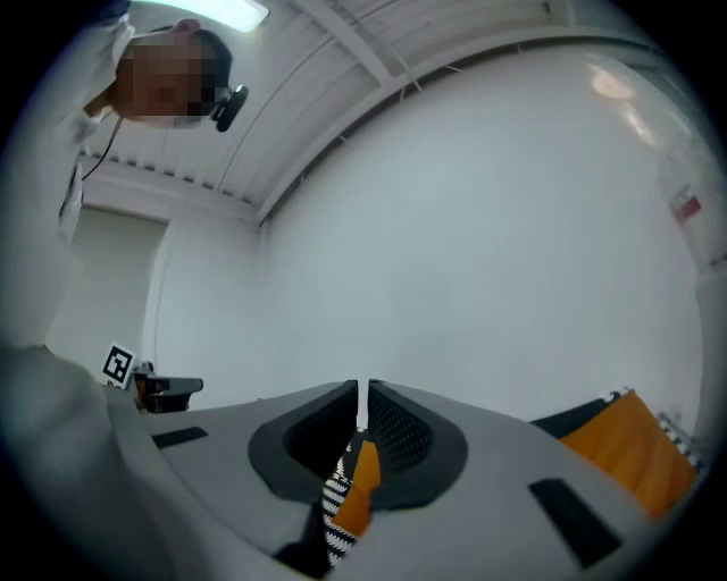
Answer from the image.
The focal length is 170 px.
Is it more than 2000 millimetres from the camera to the surface at [303, 219]?
(A) Yes (B) No
Answer:
B
Does the surface at [209, 364] appear deeper in the image than the surface at [482, 335]?
(A) No (B) Yes
Answer:
B
Which is the closer of the two, the surface at [378, 236] or the surface at [486, 279]?
(A) the surface at [486, 279] (B) the surface at [378, 236]
Answer:
A
How far is the surface at [443, 368] from me, looking through this camera?
(A) 429 millimetres (B) 612 millimetres (C) 211 millimetres (D) 300 millimetres
Answer:
B
The surface at [378, 236] from the surface at [516, 274], distance?
(A) 1258 millimetres (B) 659 millimetres (C) 345 millimetres
Answer:
B
Tell me the distance from the viewpoint to the surface at [516, 274].
(A) 239 millimetres (B) 496 millimetres
Answer:
B
Give an estimate of the distance between the surface at [303, 219] and the surface at [486, 279].
(A) 3065 millimetres (B) 1419 millimetres (C) 6620 millimetres
Answer:
B
If you measured straight from the surface at [482, 335] to the surface at [443, 368] with a ruler, what would you get?
(A) 196 millimetres (B) 120 millimetres (C) 74 millimetres
Answer:
A
